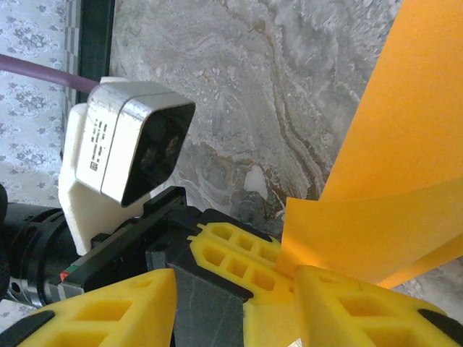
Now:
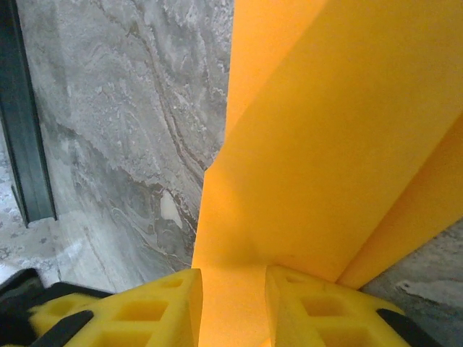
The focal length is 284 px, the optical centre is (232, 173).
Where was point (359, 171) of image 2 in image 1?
out of view
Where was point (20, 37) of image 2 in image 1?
[111, 20]
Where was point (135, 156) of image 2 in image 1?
[227, 134]
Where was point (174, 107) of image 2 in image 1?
[288, 94]
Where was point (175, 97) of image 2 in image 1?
[292, 86]
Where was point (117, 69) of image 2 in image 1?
[228, 57]
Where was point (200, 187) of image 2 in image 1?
[300, 164]
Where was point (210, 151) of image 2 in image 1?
[320, 133]
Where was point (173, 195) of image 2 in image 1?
[265, 169]
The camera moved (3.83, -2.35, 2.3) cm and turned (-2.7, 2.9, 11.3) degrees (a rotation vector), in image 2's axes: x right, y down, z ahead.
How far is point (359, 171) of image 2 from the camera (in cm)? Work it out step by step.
Same point in image 1: out of view, so can't triangulate
Depth ~ 6.3 cm
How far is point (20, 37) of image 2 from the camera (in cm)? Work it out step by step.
Same point in image 1: (111, 20)
Lens distortion: small
Without the rotation = (111, 20) rotated by (2.7, -2.9, -11.3) degrees = (60, 28)
Shift in x = 60 - 20 = 40 px
Pixels from centre = 60 - 232 = -172 px
Depth = (focal length * move right - pixels from centre * move ahead) / shift = (284 * 3.83 - (-172) * 2.3) / 40 = (1087.72 - (-395.6)) / 40 = 1483.32 / 40 = 37.1 cm
